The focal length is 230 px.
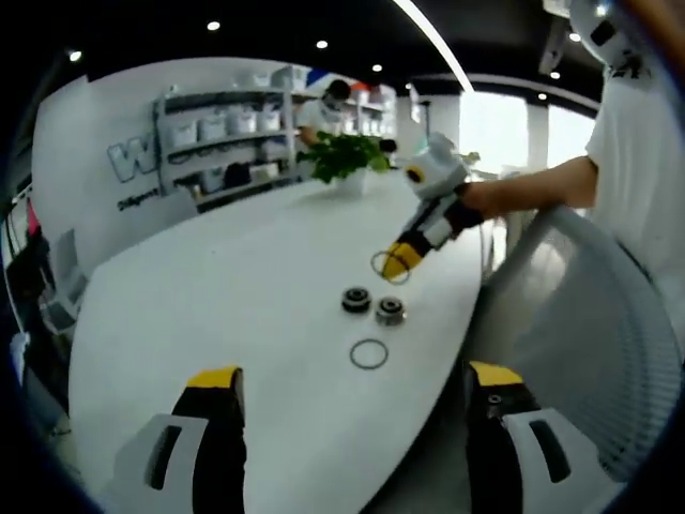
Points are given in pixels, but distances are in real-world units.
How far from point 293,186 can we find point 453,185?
121.3 cm

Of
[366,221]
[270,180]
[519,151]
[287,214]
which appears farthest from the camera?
[519,151]

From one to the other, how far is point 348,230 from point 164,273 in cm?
50.9

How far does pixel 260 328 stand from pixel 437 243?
25.5 cm

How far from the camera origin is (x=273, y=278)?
404 millimetres

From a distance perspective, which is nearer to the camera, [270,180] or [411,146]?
[270,180]

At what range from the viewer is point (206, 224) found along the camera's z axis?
78.3 cm

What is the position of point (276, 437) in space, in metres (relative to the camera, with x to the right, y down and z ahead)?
(-0.068, 0.163, 0.158)

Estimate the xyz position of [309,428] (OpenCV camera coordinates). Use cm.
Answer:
(-3.7, 15.5, 16.8)

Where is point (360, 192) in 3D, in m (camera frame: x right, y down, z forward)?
(0.046, -0.307, 0.963)

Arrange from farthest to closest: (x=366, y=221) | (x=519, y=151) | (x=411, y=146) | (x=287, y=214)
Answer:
1. (x=411, y=146)
2. (x=519, y=151)
3. (x=287, y=214)
4. (x=366, y=221)

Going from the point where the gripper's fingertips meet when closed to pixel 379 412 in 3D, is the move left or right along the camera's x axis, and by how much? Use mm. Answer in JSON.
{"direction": "right", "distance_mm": 25}

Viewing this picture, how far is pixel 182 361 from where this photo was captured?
0.737ft

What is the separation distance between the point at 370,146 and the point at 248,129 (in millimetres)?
1743

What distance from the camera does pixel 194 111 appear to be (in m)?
1.69

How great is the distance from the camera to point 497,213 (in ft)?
0.90

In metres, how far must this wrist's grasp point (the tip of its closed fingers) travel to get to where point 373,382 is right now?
0.12

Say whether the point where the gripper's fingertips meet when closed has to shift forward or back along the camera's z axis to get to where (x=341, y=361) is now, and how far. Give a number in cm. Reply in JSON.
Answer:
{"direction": "forward", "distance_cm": 12.6}

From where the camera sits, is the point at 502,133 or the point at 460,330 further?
the point at 502,133

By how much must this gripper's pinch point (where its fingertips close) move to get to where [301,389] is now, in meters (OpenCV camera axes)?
(-0.054, 0.075, 0.094)

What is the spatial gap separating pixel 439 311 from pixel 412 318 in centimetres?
4.5

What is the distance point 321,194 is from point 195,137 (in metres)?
1.55

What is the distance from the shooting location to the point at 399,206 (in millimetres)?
797

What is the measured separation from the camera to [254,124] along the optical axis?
191.1 centimetres

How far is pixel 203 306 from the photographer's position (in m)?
0.33

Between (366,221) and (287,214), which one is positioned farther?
(287,214)

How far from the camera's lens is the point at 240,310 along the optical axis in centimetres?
32.5
